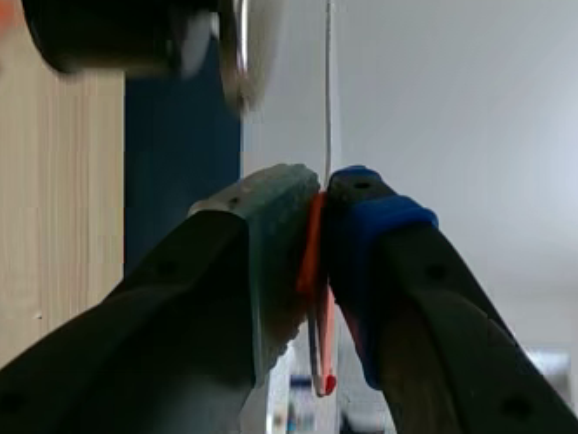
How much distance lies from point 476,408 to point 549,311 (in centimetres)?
291.4

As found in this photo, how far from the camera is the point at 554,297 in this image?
275.3cm

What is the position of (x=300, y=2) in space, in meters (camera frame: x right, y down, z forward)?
(0.022, -0.410, 1.295)

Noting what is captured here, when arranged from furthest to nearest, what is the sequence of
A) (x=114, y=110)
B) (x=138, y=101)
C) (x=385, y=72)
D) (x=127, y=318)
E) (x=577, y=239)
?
1. (x=577, y=239)
2. (x=385, y=72)
3. (x=138, y=101)
4. (x=114, y=110)
5. (x=127, y=318)

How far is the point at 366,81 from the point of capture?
1514mm

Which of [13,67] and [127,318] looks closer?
[127,318]

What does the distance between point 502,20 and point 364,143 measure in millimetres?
570

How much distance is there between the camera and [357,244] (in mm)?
103

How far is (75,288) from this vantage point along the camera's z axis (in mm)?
462

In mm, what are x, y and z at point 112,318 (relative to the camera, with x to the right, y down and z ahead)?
(-19, 11, 80)

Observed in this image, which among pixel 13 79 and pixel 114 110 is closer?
pixel 13 79

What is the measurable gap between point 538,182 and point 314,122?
26.93 inches

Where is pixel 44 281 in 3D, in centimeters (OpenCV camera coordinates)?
(-13.8, 3.6, 41.3)

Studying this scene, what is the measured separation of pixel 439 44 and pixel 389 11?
0.146m

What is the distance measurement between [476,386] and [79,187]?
16.37 inches

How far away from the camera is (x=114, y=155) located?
0.512 metres

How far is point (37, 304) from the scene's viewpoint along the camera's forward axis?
408mm

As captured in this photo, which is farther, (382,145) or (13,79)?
(382,145)

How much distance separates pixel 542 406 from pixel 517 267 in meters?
2.565

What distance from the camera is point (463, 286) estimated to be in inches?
3.49

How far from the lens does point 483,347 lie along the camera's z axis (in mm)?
74

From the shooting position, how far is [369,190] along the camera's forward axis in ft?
0.374

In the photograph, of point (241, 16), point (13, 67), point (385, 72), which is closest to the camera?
point (241, 16)
